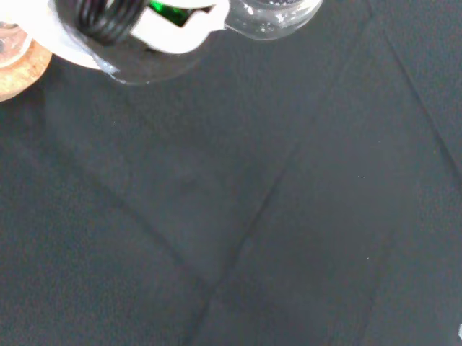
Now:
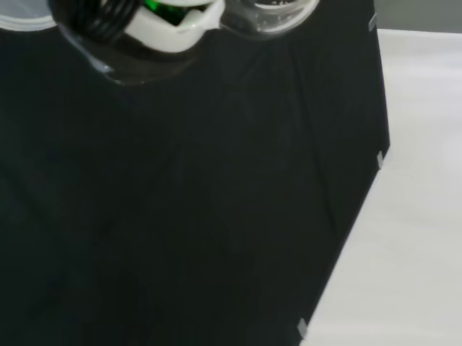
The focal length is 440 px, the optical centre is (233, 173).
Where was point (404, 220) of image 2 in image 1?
out of view
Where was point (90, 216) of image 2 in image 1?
[218, 245]
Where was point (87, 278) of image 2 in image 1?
[228, 308]
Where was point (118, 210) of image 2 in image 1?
[243, 236]
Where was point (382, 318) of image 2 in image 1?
out of view
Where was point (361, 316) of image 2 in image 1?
out of view
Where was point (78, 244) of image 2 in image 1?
[212, 275]
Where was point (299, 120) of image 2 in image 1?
[410, 108]
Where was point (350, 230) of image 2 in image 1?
out of view
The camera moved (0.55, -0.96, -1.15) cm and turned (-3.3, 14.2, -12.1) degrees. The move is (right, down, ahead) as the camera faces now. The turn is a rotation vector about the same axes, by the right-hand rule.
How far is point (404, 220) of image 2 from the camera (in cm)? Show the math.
Same point in image 1: out of view, so can't triangulate
Depth ≈ 89.6 cm
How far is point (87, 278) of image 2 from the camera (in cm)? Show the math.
Same point in image 1: (228, 308)
Lens distortion: small
With the camera's turn undone = (228, 308) rotated by (3.3, -14.2, 12.1) degrees = (91, 270)
Shift in y = 270 − 278 = -8 px, too small to triangulate
Depth ≈ 38.5 cm
